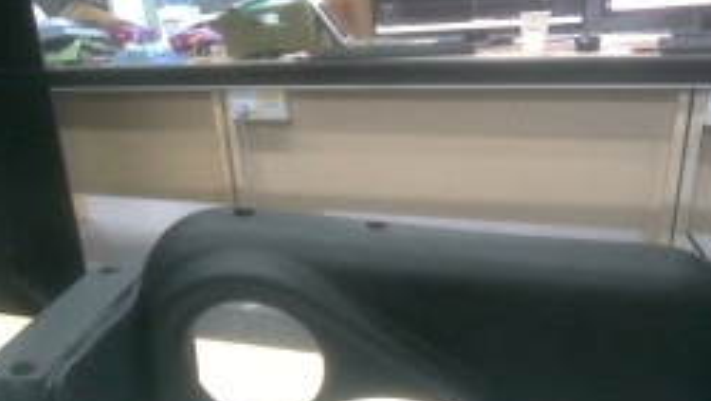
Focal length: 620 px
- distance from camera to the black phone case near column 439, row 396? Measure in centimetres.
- About 8.0 cm from the camera.
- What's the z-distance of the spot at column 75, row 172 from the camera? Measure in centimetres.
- It's roughly 199.0 cm from the lens.
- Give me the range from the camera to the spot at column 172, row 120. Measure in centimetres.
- Close to 181.4 cm.
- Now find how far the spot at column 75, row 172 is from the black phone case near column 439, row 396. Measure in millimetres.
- Around 2119 mm, point to point.
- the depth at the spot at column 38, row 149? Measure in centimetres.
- I'd say 139.6 cm.
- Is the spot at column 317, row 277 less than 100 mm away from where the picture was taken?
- yep
